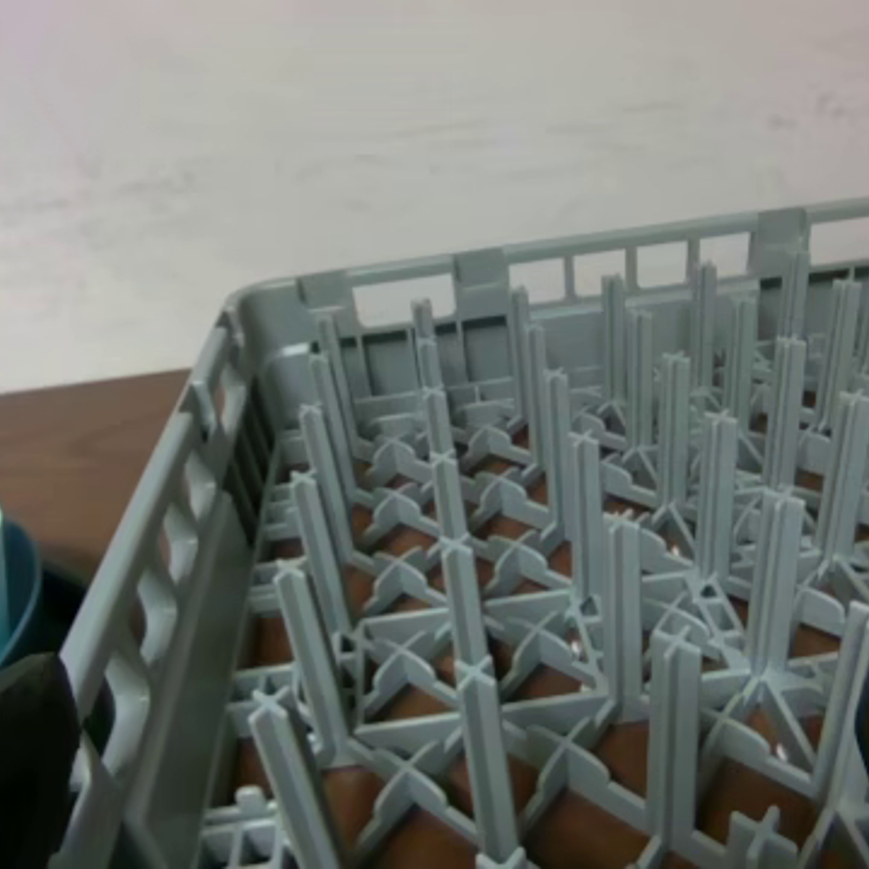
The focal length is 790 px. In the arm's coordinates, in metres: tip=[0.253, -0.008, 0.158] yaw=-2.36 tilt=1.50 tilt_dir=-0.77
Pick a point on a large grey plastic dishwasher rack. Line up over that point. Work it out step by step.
Large grey plastic dishwasher rack: at (722, 474)
Spot straight below the gripper: below the image
Error right in the image ≈ 0.090 m
Error up in the image ≈ 0.206 m
Image right, in the arm's axes = (cos(yaw), sin(yaw)) = (cos(-2.36), sin(-2.36)) = (-0.710, -0.704)
Image up, in the arm's axes = (-sin(yaw), cos(yaw)) = (0.704, -0.710)
Move = error right * image right + error up * image up = 0.090 * (-0.710, -0.704) + 0.206 * (0.704, -0.710) = (0.081, -0.210) m
New position = tip + move = (0.253, -0.008) + (0.081, -0.210) = (0.334, -0.218) m
Distance to move = sqrt(0.081^2 + (-0.210)^2) = 0.225 m
Lined up before moving (within 0.02 m)? 0.225 >= 0.02, so no
